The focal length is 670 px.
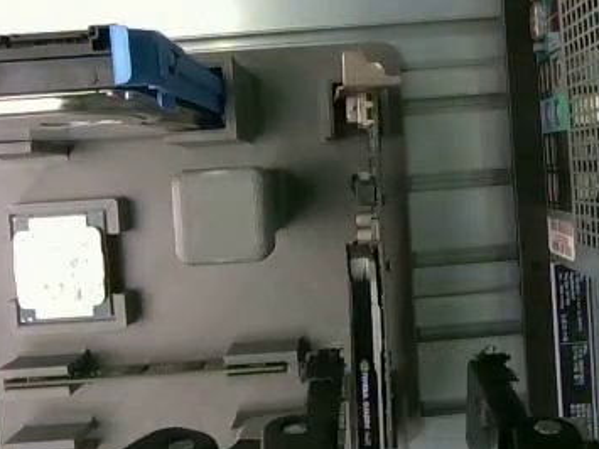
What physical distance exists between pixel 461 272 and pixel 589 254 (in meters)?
0.086

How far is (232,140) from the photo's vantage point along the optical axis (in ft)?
1.019

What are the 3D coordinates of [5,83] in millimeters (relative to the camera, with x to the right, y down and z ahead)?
(-84, -41, 197)

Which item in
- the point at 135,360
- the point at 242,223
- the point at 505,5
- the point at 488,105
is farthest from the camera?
the point at 135,360

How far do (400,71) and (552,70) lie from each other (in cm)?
7.9

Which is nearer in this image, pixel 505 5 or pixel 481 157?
pixel 505 5

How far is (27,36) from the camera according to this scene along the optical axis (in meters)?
0.195

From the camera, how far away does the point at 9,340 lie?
0.360m

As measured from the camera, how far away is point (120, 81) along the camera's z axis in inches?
7.30

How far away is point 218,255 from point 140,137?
0.161 metres

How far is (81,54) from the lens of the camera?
0.194 meters

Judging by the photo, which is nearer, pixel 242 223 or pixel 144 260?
pixel 242 223

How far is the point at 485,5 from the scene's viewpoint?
1.084ft

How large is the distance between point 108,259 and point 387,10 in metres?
0.190

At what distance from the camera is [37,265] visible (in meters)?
0.341

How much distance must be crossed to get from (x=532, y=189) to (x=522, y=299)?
56 mm

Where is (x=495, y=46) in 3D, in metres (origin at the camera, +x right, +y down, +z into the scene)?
(0.102, -0.093, 0.332)

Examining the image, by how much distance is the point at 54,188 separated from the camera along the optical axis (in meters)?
0.354

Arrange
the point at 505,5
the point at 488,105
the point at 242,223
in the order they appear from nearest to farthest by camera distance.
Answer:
the point at 242,223, the point at 505,5, the point at 488,105

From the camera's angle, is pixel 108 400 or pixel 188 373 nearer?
pixel 188 373

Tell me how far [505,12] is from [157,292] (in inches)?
8.90

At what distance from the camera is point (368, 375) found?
0.272 meters

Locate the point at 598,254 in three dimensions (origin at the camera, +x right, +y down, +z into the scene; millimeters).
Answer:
(120, 12, 257)
